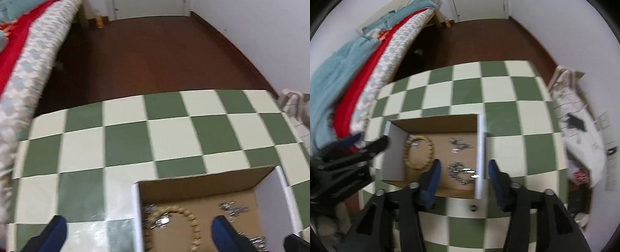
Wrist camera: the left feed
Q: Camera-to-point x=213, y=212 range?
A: ~8.4 in.
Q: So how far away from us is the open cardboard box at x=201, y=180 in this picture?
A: ~7.3 in.
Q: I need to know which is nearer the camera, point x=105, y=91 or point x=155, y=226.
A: Point x=155, y=226.
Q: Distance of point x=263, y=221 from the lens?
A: ~7.7 in.
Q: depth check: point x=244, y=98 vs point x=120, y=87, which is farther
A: Point x=120, y=87.
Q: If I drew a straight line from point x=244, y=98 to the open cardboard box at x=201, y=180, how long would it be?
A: ~9.7 in.
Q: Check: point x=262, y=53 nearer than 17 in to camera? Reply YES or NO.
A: NO.
